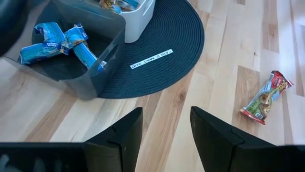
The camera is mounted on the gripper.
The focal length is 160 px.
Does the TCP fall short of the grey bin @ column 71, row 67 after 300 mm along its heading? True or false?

false

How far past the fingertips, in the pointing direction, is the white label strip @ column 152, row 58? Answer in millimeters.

Approx. 221 mm.

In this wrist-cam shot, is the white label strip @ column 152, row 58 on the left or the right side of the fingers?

Left, that's it.

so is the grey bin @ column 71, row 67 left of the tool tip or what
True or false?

true

